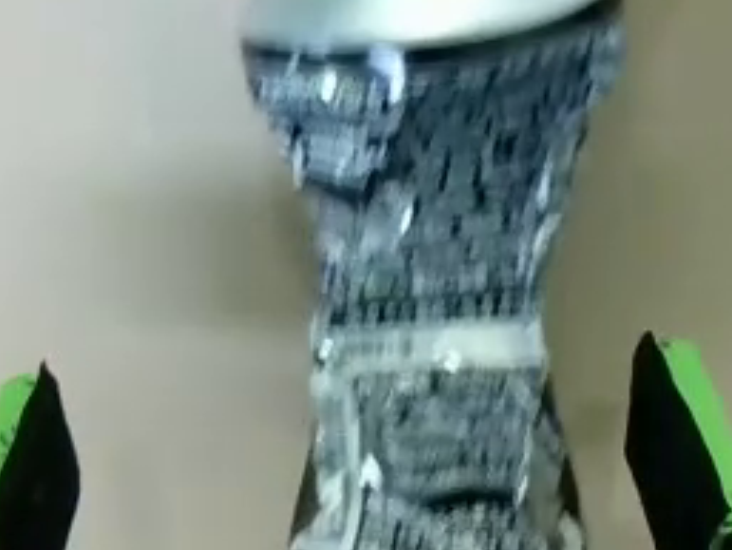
Let me check the distance from point x=283, y=172 to point x=425, y=215. In m, please. Just the number.
0.051
Say whether point x=696, y=183 sits closer to the lens than point x=724, y=468 does. Answer yes or no.
no
camera distance: point x=479, y=189 less than point x=317, y=540? Answer yes or no.
yes
how far away is point x=283, y=172 from the camera in this shot
In m, please. Just the number.
0.173
